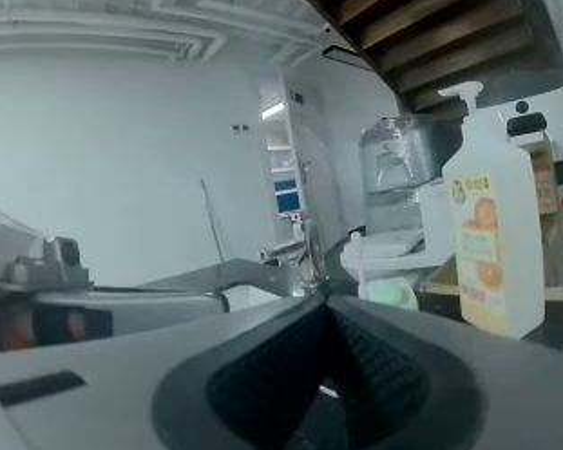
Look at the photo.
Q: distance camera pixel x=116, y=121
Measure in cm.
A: 220.5 centimetres
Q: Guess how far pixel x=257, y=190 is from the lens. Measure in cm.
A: 287.0 centimetres
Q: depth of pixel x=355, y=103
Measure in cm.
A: 348.7 centimetres
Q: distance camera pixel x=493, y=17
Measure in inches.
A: 44.1 inches
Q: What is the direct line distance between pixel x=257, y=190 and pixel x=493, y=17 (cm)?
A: 258.9 centimetres
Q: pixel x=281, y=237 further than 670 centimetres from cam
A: No
